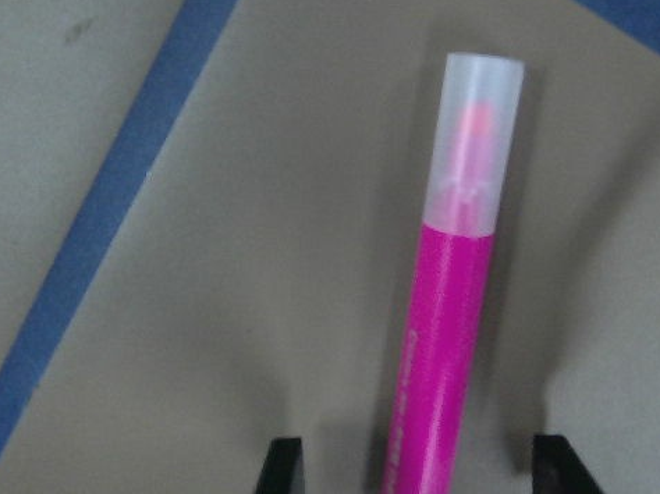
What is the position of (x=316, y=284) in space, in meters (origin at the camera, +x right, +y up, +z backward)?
(-0.003, -0.009, -0.151)

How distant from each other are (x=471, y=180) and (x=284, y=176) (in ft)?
0.14

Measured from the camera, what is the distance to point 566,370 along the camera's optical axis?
0.485 ft

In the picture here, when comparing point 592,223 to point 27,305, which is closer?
point 592,223

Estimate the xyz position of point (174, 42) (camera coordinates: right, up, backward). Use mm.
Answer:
(-34, 44, -142)

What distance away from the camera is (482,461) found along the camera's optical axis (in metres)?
0.16

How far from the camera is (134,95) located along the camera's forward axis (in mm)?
146

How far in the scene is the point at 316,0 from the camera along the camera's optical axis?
0.14 meters

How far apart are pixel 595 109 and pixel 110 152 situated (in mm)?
107

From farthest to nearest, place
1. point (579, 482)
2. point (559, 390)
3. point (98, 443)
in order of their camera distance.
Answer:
1. point (98, 443)
2. point (559, 390)
3. point (579, 482)

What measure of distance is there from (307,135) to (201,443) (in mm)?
82

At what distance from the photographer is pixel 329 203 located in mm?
146

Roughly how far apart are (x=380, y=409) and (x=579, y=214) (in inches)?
2.57

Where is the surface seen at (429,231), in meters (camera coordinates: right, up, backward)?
(0.021, 0.003, -0.137)

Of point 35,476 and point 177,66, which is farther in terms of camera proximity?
point 35,476

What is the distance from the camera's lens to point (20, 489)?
17.6cm

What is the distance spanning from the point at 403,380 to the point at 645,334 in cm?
5.6

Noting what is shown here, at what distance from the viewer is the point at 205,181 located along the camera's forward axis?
0.15 m

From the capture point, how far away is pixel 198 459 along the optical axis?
167 millimetres

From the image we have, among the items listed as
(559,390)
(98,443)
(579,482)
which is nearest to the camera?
(579,482)

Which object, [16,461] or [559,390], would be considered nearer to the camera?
[559,390]

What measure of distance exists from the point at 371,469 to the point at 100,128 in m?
0.10

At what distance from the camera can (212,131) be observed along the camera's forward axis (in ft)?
0.48
